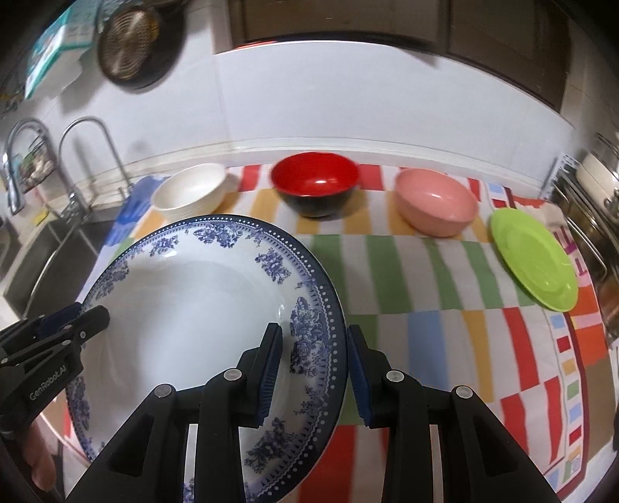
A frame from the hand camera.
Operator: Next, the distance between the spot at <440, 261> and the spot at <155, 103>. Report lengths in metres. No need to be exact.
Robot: About 0.58 metres apart.
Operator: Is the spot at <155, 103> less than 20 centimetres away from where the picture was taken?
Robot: no
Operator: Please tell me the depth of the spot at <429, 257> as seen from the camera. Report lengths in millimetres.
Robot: Roughly 277 millimetres from the viewpoint.
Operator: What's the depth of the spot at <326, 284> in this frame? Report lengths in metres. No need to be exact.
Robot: Maybe 0.13 metres.
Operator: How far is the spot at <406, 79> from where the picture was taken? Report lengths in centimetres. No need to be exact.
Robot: Close to 28 centimetres.
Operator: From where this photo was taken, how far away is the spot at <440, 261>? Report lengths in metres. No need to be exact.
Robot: I'd say 0.27 metres.
